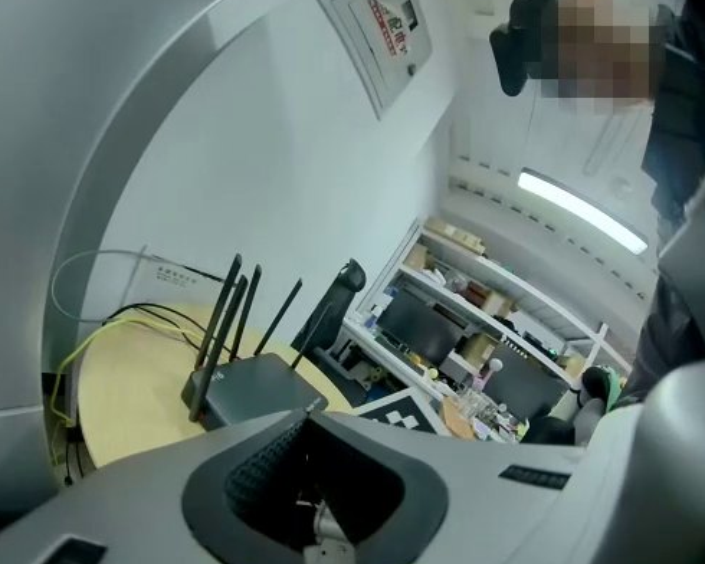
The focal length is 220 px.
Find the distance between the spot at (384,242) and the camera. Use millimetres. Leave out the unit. 1983
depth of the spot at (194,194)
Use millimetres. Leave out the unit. 413
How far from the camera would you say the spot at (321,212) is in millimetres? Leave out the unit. 806
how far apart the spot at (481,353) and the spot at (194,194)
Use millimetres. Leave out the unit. 2289
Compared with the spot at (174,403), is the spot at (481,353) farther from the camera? yes
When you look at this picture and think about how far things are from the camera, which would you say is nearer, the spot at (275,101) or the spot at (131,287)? spot at (131,287)
